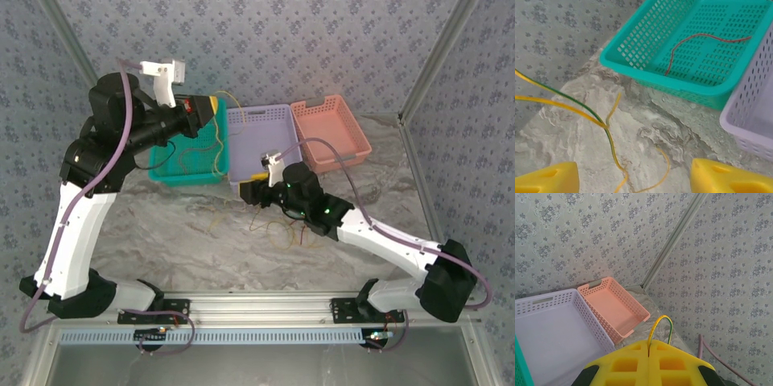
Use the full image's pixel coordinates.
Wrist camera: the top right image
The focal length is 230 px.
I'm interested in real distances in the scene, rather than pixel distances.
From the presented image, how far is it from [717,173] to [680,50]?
45.0cm

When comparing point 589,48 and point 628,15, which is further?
point 628,15

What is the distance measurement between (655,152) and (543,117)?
330mm

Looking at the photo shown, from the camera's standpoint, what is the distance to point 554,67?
0.659 m

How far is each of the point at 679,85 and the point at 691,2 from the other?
0.340 meters

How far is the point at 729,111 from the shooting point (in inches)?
11.53

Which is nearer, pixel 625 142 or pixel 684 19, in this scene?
pixel 625 142

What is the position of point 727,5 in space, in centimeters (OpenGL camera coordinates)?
(19.2, 21.1, -53.2)

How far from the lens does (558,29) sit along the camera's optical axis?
62.8 centimetres

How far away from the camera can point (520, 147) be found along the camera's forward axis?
0.546 m

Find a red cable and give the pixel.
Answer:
[703,34]

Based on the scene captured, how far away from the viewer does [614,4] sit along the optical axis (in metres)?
0.724

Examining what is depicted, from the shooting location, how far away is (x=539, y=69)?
0.631m

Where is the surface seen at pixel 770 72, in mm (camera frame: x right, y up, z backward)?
(203, 39, -381)

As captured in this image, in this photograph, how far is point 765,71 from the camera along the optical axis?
36.2cm

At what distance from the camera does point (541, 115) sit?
1.922 ft

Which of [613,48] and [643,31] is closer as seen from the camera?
[613,48]

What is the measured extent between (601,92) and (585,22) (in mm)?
262
